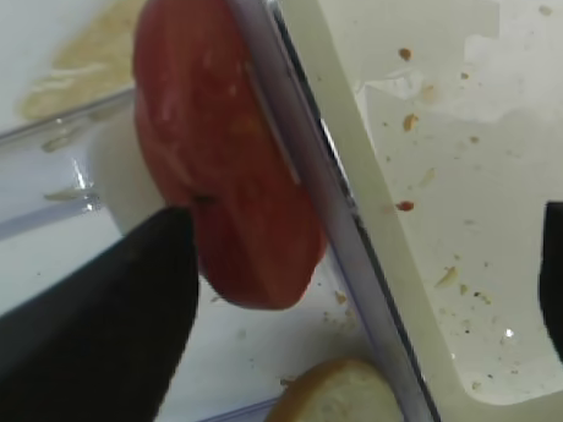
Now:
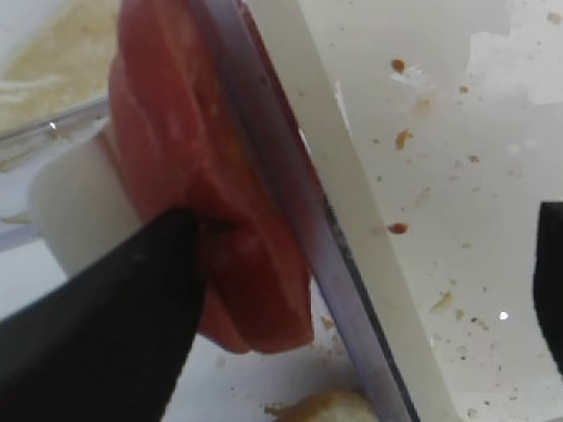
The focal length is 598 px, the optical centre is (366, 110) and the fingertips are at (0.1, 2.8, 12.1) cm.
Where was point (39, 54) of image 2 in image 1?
[85, 44]
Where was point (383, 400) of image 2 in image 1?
[395, 372]
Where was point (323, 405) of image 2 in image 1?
[337, 368]
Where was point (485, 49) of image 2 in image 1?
[482, 39]
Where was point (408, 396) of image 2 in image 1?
[417, 368]
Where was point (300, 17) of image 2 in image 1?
[319, 11]
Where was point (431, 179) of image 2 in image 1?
[435, 159]
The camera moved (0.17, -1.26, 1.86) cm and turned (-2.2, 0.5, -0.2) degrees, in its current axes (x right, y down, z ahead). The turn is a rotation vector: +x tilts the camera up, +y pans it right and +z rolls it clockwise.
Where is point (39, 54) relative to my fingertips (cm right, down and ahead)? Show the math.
In image 1: (85, 44)
Lens distortion: small
Corrected for the turn = (85, 44) rotated by (2.2, -0.5, 0.2) degrees = (77, 19)
Disparity in x = 77 - 39 = 38 px
Pixels from centre = 77 - 366 = -289 px
Depth = (focal length · move right - pixels from centre · move ahead) / disparity = (598 · 0.17 - (-289) · 1.86) / 38 = (101.66 - (-537.54)) / 38 = 639.2 / 38 = 16.8 cm
Right of the camera = (x - centre x) · depth / focal length = (39 - 366) · 16.8 / 598 = -9.2 cm
Down from the camera = (y - centre y) · depth / focal length = (54 - 110) · 16.8 / 598 = -1.6 cm
Offset = (right, down, depth) - fingertips = (-9.2, -1.6, 16.8) - (0.1, 2.8, 12.1) = (-9.3, -4.4, 4.7) cm
If I closed now, would that point be between the fingertips? no
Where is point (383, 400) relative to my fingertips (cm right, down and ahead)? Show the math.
In image 1: (395, 372)
Lens distortion: small
Corrected for the turn = (395, 372) rotated by (2.2, -0.5, 0.2) degrees = (388, 345)
Disparity in y = 345 - 400 = -55 px
Pixels from centre = 345 - 110 = 235 px
Depth = (focal length · move down - pixels from centre · move ahead) / disparity = (598 · (-1.26) - 235 · 1.86) / (-55) = (-753.48 - 437.1) / (-55) = -1190.58 / (-55) = 21.6 cm
Right of the camera = (x - centre x) · depth / focal length = (383 - 366) · 21.6 / 598 = 0.6 cm
Down from the camera = (y - centre y) · depth / focal length = (400 - 110) · 21.6 / 598 = 10.5 cm
Offset = (right, down, depth) - fingertips = (0.6, 10.5, 21.6) - (0.1, 2.8, 12.1) = (0.5, 7.7, 9.5) cm
If I closed now, would that point be between the fingertips? no
